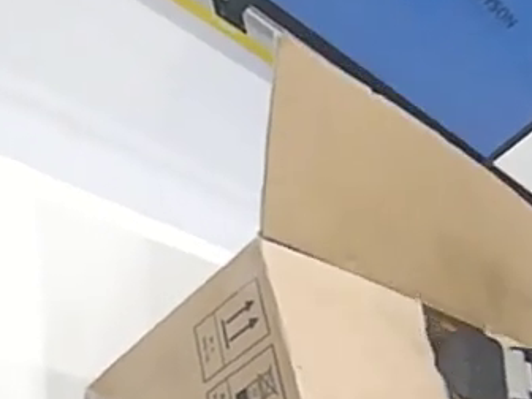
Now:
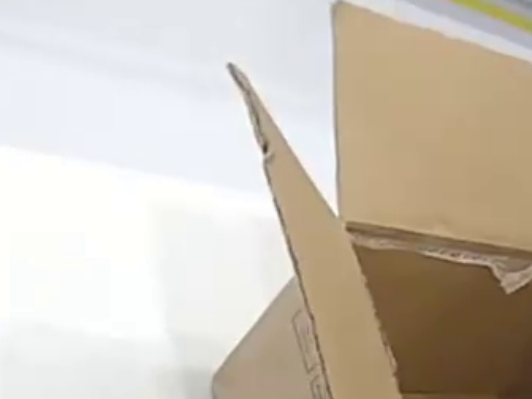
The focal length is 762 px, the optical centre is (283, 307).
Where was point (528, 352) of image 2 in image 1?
out of view
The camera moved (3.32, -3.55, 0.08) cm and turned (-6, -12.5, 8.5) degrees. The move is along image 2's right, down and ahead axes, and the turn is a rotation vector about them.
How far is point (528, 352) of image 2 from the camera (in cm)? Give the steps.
Same point in image 1: out of view, so can't triangulate
Estimated depth ≈ 52.3 cm
